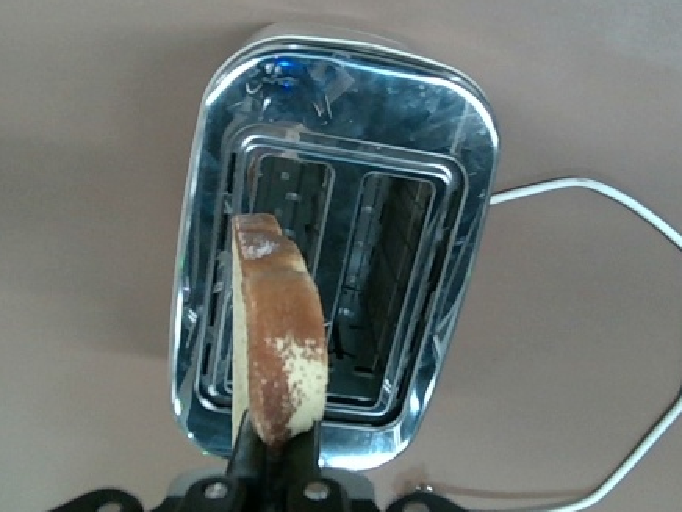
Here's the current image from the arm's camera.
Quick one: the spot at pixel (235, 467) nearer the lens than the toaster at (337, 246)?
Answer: Yes
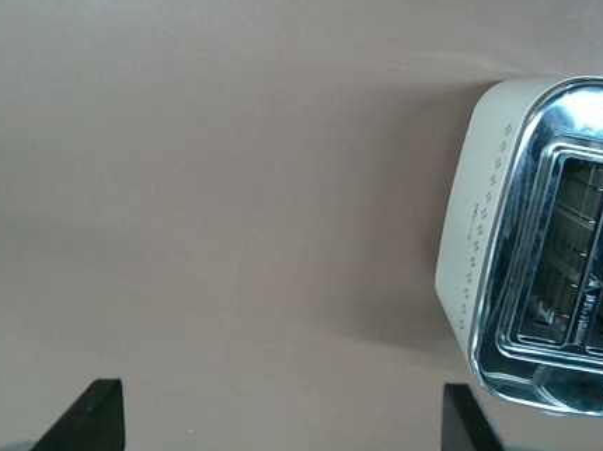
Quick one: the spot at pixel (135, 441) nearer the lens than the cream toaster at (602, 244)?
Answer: No
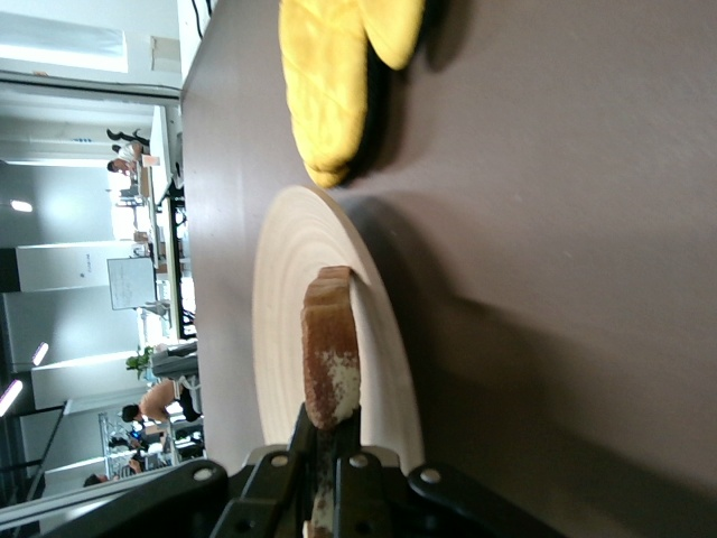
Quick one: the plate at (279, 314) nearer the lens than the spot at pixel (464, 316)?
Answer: No
